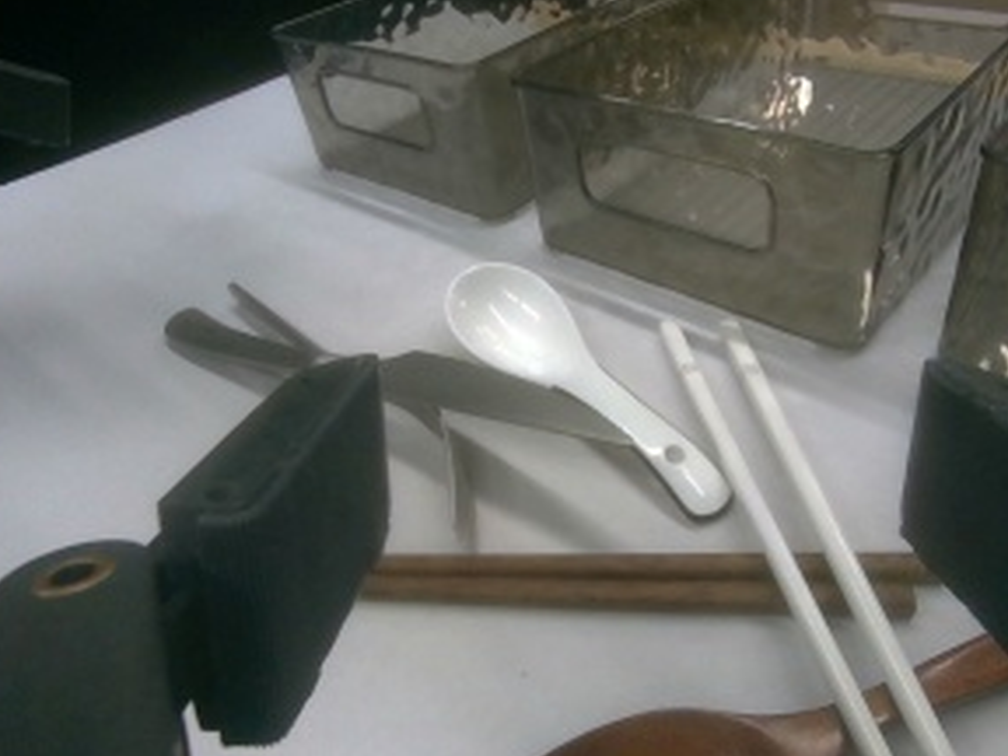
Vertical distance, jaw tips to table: 10.3 centimeters
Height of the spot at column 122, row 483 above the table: 0.0 centimeters
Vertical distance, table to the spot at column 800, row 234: 4.5 centimeters
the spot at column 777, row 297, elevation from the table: 1.7 centimeters
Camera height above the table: 18.0 centimeters
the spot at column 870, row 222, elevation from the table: 5.3 centimeters
